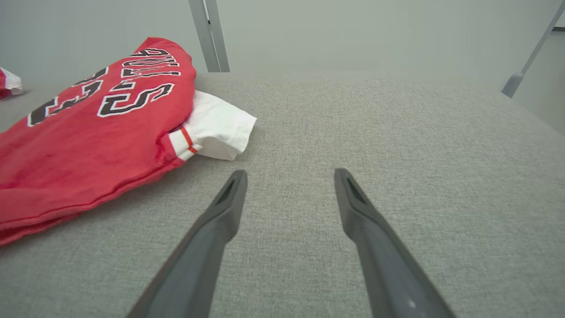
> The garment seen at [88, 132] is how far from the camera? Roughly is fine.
18 cm.
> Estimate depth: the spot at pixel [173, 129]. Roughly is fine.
18 cm.
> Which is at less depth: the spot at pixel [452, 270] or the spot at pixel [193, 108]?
The spot at pixel [452, 270].
